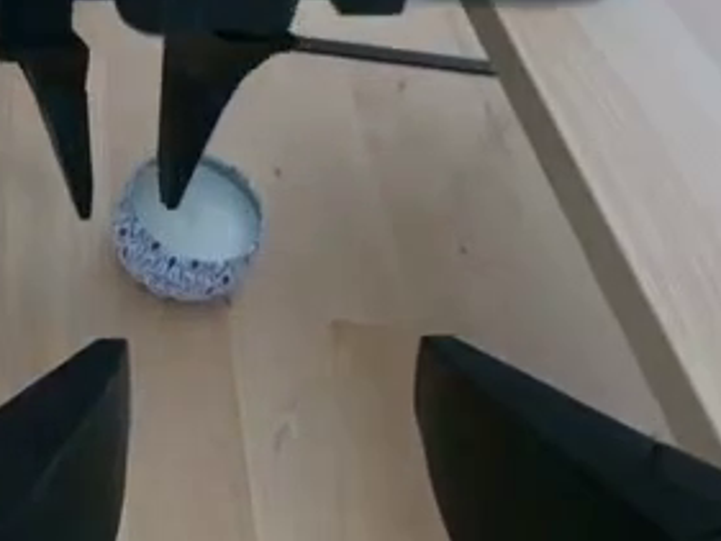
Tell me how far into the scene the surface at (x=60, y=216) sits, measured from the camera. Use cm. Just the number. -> 33.8
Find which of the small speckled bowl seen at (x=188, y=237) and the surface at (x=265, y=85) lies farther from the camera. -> surface at (x=265, y=85)
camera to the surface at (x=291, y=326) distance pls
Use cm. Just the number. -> 36.2
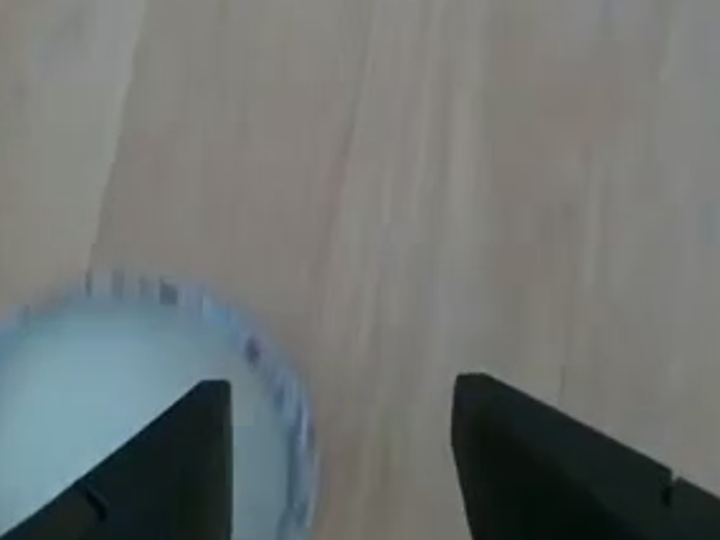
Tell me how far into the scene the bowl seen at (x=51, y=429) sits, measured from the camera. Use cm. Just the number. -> 12.3
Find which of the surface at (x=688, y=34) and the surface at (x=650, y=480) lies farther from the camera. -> surface at (x=688, y=34)
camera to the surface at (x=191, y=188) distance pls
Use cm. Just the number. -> 16.5
